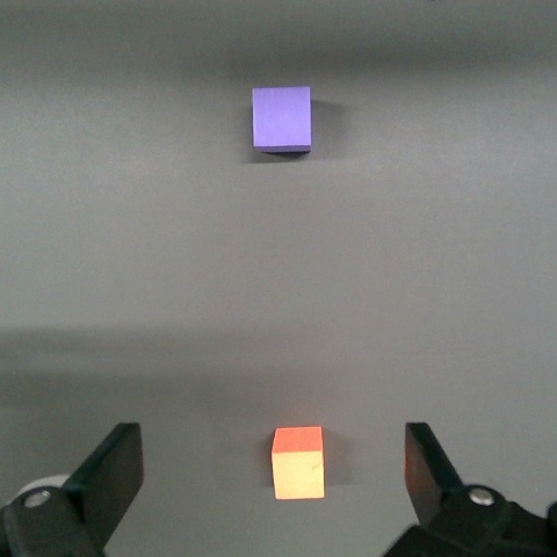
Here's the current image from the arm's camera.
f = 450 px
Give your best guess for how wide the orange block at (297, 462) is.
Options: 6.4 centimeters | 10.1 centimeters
6.4 centimeters

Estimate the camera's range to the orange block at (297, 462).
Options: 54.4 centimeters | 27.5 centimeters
54.4 centimeters

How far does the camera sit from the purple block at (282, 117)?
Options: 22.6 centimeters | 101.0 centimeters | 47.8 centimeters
47.8 centimeters

